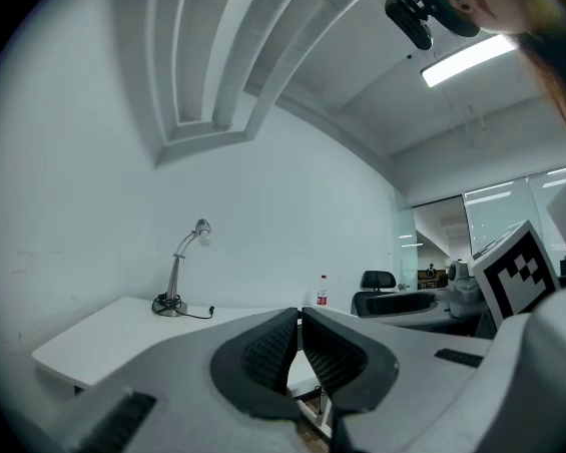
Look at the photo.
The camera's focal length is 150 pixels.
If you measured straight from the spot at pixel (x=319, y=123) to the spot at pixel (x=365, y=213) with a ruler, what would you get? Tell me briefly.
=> Estimated: 1.28 m.
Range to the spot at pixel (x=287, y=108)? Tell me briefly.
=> Roughly 1.51 m from the viewpoint.
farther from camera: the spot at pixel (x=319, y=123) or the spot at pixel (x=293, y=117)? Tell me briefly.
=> Probably the spot at pixel (x=319, y=123).
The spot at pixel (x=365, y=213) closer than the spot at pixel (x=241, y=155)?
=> no
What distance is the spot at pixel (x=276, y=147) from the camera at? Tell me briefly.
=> Approximately 1.12 m.
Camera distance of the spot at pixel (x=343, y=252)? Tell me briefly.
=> 1.21 m.
